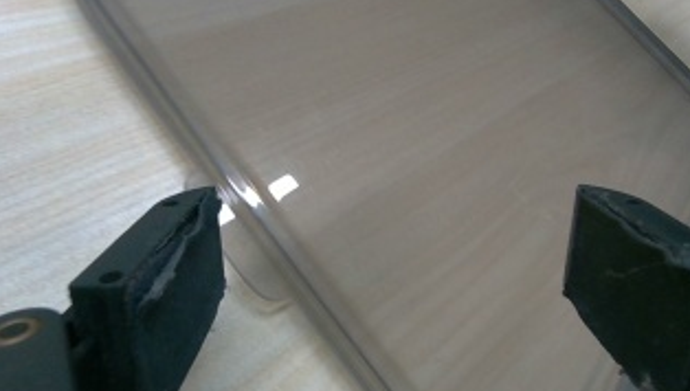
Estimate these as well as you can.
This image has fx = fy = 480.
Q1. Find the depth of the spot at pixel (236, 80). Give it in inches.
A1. 6.4

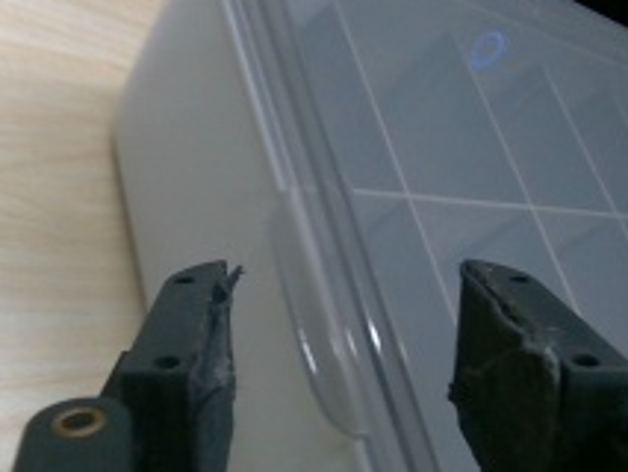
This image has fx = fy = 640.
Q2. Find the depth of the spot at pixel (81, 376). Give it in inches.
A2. 6.3

